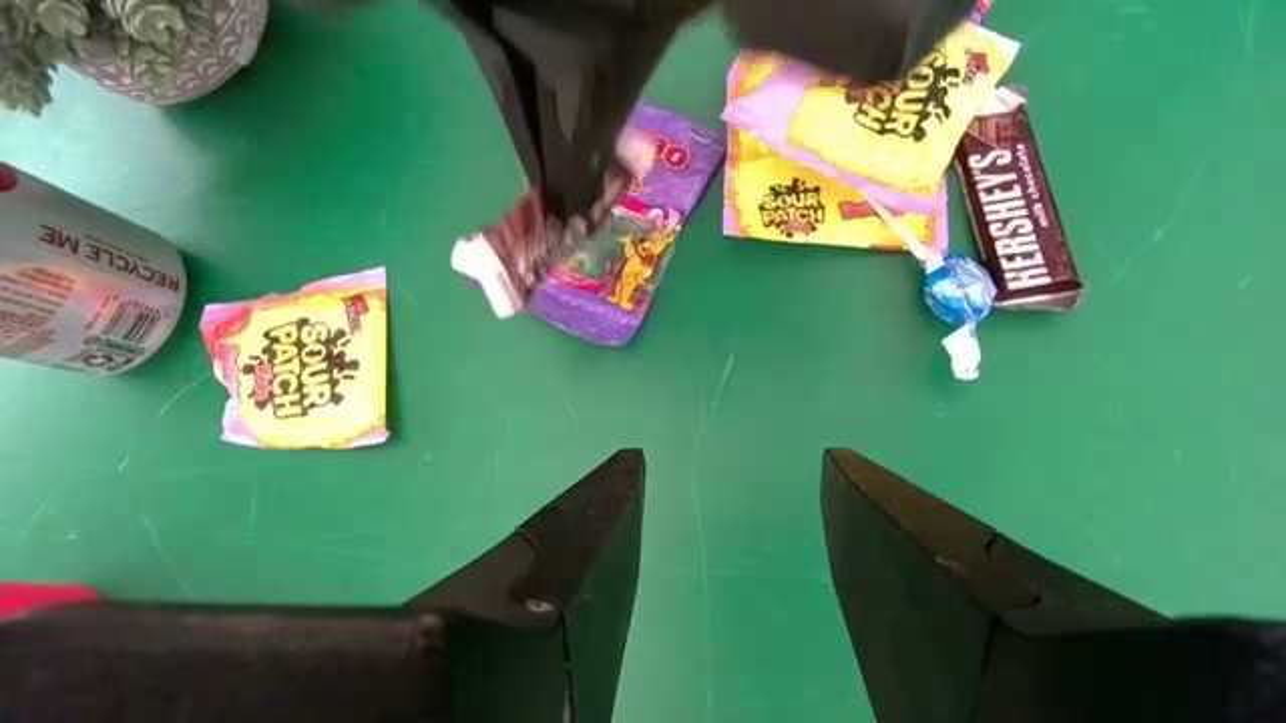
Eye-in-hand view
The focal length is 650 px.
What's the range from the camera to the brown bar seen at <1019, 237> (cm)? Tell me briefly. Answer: I'd estimate 21.8 centimetres.
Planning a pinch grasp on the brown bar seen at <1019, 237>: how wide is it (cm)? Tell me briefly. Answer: 2.8 centimetres or so.
